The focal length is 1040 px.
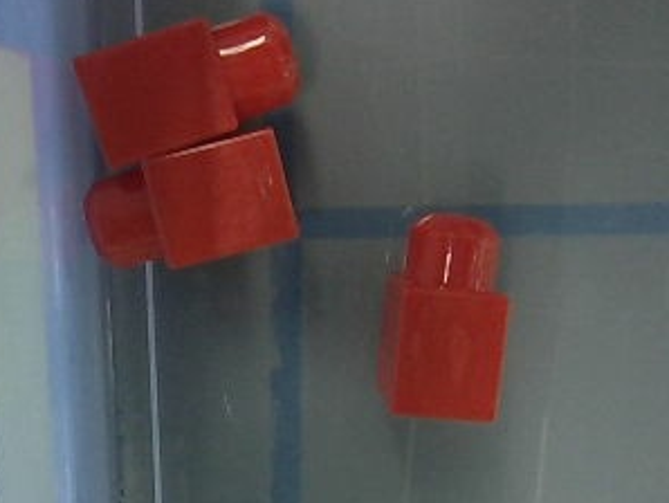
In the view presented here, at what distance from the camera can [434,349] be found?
0.295m

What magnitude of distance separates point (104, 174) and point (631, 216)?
0.165 meters

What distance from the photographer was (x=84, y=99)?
289mm

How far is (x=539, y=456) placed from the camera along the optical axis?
34.4 centimetres

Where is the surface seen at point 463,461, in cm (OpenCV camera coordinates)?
(4.2, 6.9, 34.1)

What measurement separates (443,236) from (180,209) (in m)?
0.075

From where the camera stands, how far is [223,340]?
1.078ft

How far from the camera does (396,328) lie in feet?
0.986

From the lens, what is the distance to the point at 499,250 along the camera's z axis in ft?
1.098

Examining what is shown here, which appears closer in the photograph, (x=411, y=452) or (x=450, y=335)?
(x=450, y=335)

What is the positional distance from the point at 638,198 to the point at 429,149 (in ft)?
0.224

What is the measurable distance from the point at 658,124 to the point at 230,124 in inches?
5.43

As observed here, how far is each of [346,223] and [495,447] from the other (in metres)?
0.089

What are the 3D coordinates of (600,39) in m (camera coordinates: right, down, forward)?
(0.080, -0.064, 0.330)

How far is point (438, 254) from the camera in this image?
0.984 feet

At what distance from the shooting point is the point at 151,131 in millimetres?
281

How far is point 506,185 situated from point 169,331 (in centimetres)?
11.5

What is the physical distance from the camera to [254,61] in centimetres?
28.7

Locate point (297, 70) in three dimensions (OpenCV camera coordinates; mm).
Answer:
(-11, -50, 297)

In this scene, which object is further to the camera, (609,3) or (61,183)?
(609,3)
